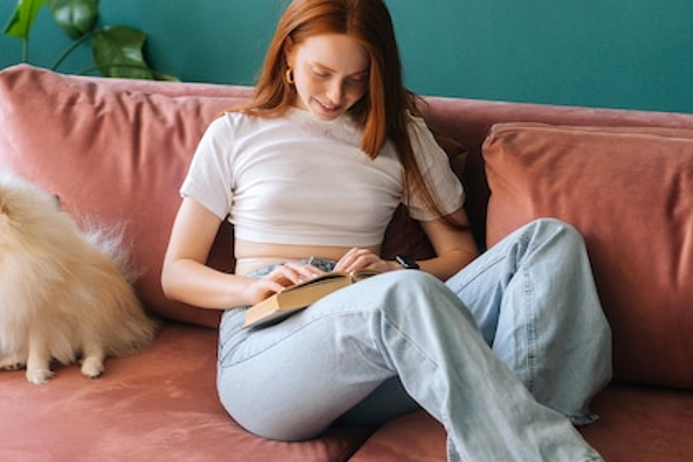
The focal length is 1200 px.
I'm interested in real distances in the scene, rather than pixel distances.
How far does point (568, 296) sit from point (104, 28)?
76.3 inches

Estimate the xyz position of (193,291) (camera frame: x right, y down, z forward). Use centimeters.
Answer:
(-27, 11, 208)

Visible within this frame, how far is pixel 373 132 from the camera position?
2.11m

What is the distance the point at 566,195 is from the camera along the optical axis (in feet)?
6.67

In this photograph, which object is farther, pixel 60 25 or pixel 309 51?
pixel 60 25

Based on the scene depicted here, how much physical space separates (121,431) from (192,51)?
5.54 feet

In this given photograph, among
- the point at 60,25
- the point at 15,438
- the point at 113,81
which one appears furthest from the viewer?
the point at 60,25

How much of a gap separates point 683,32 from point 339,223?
1281 mm

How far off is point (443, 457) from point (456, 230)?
506 mm

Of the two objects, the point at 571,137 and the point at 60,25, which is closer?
the point at 571,137

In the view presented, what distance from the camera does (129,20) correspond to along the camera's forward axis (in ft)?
11.2

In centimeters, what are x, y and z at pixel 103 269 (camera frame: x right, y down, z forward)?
(-45, 7, 221)

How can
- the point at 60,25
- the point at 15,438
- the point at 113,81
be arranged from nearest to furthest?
the point at 15,438 < the point at 113,81 < the point at 60,25

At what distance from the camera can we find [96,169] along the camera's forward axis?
2.32 metres

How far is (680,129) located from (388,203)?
1.78 feet

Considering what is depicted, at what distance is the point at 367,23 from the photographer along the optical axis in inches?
79.5

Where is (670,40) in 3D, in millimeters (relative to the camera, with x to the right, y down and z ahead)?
(804, -472, 2978)

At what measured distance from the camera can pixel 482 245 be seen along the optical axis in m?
2.29

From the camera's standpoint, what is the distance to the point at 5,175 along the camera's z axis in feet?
7.18

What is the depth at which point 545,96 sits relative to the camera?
3128mm

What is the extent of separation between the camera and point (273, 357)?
6.09 ft

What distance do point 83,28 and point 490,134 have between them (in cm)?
164

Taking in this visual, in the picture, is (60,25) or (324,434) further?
(60,25)
